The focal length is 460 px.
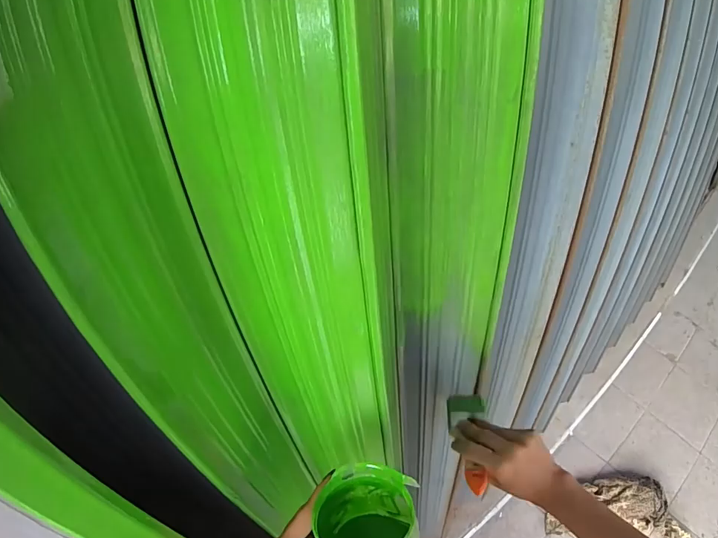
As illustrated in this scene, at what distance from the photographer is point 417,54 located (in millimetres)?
299

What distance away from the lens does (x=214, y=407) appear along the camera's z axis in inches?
12.46

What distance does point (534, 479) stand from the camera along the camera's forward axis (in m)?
0.41

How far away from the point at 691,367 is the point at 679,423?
284 mm

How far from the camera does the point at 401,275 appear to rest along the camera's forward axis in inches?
17.52

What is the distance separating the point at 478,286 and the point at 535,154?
0.16 m

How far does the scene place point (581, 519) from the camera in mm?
374

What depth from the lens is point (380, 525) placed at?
407mm

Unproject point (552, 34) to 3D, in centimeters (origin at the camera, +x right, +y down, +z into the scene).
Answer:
(17.7, -22.5, 36.5)

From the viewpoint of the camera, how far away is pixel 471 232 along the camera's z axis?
0.40 metres

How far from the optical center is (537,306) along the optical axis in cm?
62.7

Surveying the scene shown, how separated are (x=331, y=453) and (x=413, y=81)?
15.40 inches

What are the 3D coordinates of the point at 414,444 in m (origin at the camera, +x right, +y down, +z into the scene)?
(0.088, 0.286, 0.706)

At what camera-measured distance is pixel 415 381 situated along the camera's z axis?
0.58 meters

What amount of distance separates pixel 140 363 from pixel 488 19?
0.31 meters

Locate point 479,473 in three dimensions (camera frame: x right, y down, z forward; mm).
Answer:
(116, 202, 408)
